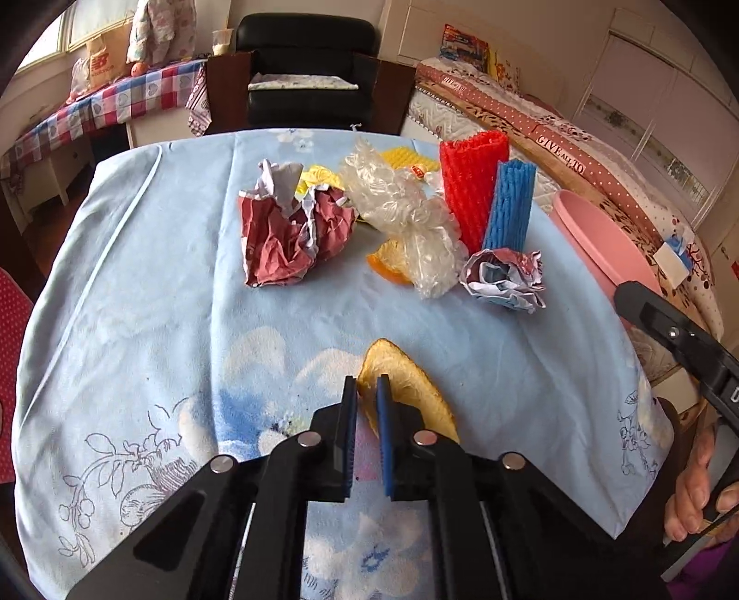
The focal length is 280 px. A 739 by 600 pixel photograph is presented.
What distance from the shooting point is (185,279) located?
0.150 m

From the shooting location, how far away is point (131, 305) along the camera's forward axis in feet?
0.425

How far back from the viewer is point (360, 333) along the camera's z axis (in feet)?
0.511

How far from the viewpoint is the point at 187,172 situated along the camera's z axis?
0.208 meters

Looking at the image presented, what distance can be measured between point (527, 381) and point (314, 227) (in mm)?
161

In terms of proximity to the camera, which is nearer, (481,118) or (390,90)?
(481,118)

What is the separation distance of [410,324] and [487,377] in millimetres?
56

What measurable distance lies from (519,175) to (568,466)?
0.602ft

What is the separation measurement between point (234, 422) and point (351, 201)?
0.464 ft

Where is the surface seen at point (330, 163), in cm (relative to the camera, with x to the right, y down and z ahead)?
(-3.8, -15.1, 25.5)

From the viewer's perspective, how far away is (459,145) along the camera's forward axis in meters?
0.139

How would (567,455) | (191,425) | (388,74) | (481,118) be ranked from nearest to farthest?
(191,425)
(567,455)
(481,118)
(388,74)

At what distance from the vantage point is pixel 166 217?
174 millimetres

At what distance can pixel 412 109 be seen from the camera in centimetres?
110.3

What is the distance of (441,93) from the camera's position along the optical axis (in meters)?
0.903

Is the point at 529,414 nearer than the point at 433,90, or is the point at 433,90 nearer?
the point at 529,414

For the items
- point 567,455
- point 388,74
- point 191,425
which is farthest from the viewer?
point 388,74

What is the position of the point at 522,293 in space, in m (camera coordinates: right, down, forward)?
(0.089, -0.012, 0.147)

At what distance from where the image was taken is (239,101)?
33.30 inches

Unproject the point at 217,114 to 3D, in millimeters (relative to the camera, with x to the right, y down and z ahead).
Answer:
(-633, -839, 855)

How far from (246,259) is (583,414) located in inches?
9.44

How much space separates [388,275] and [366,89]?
1.357 m
